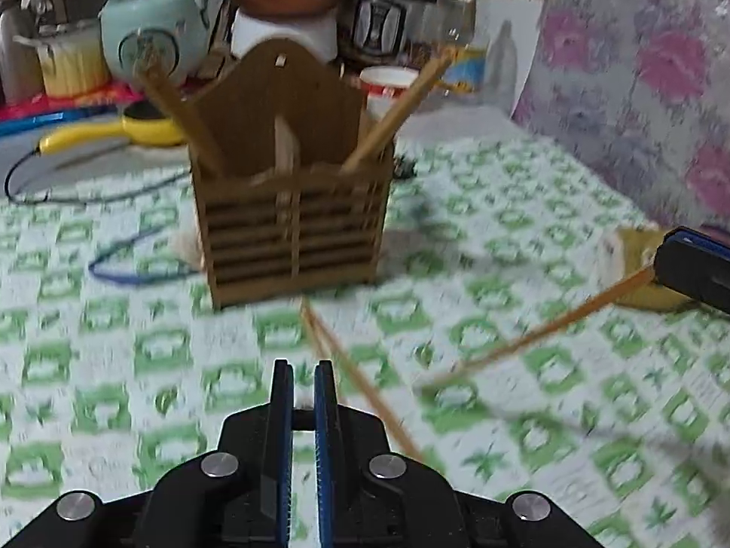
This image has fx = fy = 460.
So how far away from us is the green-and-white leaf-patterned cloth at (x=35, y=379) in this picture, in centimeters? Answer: around 29.8 centimeters
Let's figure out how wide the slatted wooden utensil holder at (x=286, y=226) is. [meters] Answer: around 0.143 meters
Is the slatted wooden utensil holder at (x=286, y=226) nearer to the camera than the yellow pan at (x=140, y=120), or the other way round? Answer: the slatted wooden utensil holder
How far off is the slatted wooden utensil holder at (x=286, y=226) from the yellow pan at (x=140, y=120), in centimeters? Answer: around 41.4 centimeters
